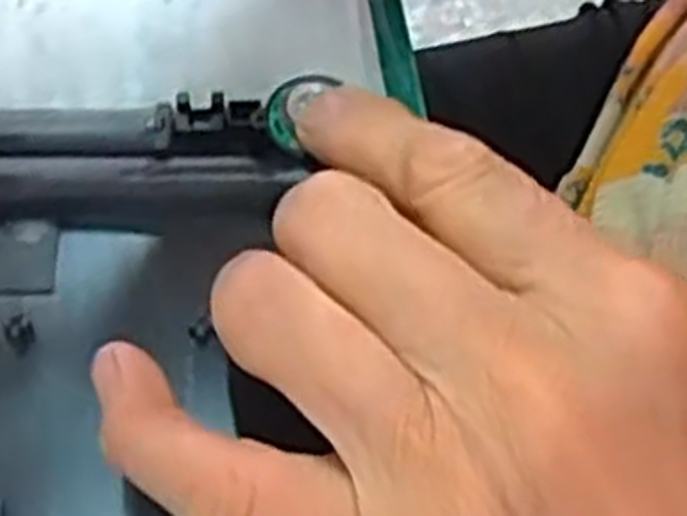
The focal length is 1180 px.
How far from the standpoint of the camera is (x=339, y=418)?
0.204 meters

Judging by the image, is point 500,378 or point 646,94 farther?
point 646,94

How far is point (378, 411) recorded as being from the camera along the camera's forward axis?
203 millimetres

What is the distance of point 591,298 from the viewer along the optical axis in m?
0.205

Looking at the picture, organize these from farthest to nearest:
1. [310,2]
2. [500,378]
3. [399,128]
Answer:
1. [310,2]
2. [399,128]
3. [500,378]

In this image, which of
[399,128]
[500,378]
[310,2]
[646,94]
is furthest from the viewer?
[646,94]

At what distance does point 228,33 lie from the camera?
30.2 cm

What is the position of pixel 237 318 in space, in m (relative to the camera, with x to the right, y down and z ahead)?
(-0.019, 0.010, 0.204)

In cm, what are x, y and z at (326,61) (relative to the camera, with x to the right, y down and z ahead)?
(-0.5, -5.0, 30.3)

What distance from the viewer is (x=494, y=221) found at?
0.714 feet

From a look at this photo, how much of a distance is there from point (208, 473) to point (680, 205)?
202 mm

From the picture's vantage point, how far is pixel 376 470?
0.204m

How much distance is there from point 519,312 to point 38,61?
0.151 m

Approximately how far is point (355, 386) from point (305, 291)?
0.019m

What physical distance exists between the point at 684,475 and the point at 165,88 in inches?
6.28

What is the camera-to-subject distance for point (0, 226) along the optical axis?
10.83 inches

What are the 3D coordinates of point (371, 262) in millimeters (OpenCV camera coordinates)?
(5, 1, 211)

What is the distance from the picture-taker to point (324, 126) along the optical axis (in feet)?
0.844

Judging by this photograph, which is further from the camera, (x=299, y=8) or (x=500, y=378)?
(x=299, y=8)

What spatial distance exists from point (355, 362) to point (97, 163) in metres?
0.099

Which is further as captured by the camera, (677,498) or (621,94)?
(621,94)

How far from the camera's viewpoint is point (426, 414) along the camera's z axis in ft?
0.665

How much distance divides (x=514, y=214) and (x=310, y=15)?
109 mm
